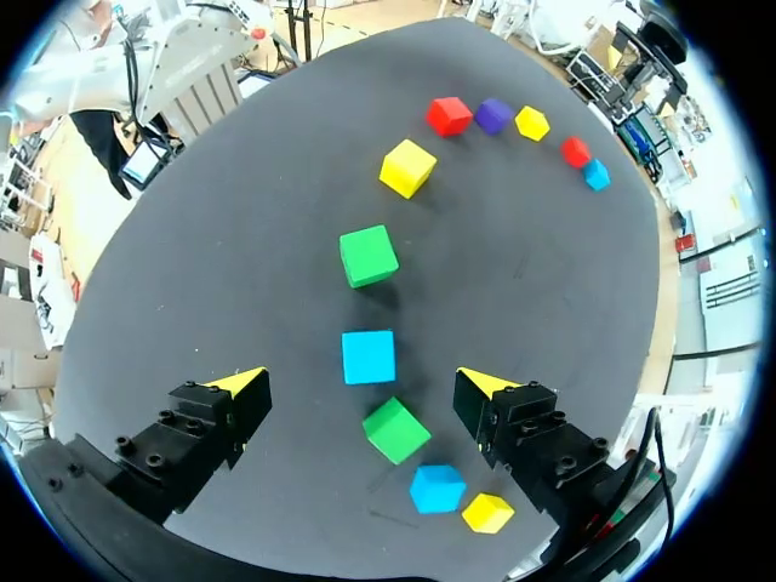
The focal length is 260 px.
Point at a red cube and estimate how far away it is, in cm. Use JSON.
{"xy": [449, 115], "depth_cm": 19.2}
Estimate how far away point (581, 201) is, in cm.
23.5
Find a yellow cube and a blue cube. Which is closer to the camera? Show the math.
Yellow cube: pixel (408, 164), depth ≈ 17.3 cm
Blue cube: pixel (367, 351), depth ≈ 14.5 cm
Depths: 14.5 < 17.3
Answer: blue cube
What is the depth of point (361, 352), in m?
0.145
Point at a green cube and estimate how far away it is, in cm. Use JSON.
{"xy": [394, 431], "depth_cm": 13.7}
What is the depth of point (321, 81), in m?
0.219
